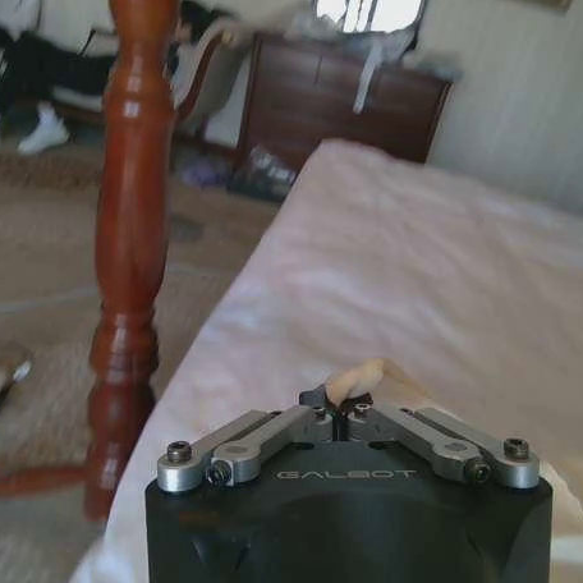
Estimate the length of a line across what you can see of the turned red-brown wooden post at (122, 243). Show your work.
Real size ≈ 8.9 cm
Opposite edges: (96, 242), (166, 245)
Size in pixels = √((166 - 96)² + (245 - 242)²) = 70 px
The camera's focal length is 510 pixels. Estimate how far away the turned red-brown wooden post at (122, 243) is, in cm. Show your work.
Depth = focal length × real size / size in pixels = 510 × 8.9 / 70 = 64.8 cm
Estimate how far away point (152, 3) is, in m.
0.539
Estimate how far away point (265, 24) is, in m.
2.952
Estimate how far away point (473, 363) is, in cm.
64.1
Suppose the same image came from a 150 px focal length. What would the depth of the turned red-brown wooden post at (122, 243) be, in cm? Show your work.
Depth = focal length × real size / size in pixels = 150 × 8.9 / 70 = 19.1 cm
